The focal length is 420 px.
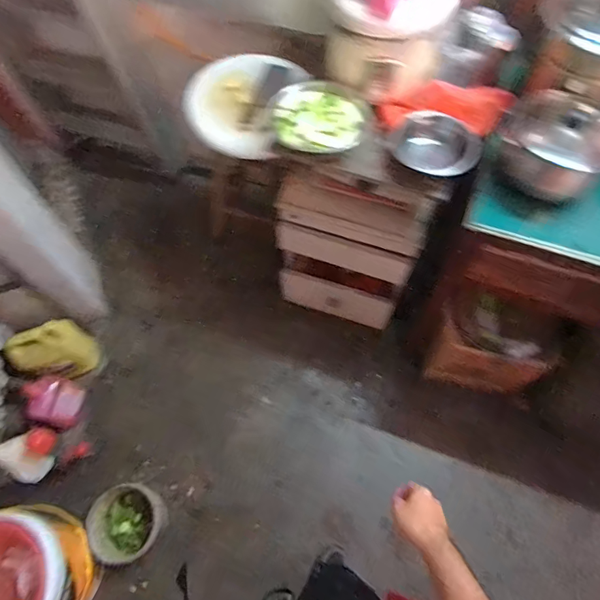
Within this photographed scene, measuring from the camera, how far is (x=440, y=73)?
1004 mm

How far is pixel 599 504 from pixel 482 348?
0.64 metres

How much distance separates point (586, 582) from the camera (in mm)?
1315

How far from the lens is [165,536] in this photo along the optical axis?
4.529ft

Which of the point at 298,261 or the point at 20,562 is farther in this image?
the point at 298,261

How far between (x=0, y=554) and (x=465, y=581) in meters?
1.22

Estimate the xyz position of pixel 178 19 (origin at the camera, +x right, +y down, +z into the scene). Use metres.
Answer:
(-0.448, -1.037, 1.543)

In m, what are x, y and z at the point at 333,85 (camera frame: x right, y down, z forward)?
(0.085, -0.555, 1.080)

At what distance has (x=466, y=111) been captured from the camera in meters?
0.99

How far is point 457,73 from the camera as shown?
100.6 centimetres

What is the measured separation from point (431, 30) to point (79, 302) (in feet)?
4.71

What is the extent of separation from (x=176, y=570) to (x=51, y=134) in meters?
1.82

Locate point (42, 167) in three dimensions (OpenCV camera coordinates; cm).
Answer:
(-118.5, -60.8, 192.0)

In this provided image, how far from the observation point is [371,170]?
103.5 centimetres

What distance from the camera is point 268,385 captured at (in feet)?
5.24

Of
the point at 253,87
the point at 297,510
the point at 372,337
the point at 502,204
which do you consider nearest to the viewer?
the point at 502,204

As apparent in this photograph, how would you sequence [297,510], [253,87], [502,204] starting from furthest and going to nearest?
1. [297,510]
2. [253,87]
3. [502,204]

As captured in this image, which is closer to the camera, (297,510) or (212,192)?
(297,510)

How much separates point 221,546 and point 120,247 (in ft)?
4.13

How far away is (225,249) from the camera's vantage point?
1771 millimetres

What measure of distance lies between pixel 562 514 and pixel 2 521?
1689mm

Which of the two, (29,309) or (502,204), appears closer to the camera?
(502,204)

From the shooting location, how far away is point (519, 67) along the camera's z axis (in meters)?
1.04
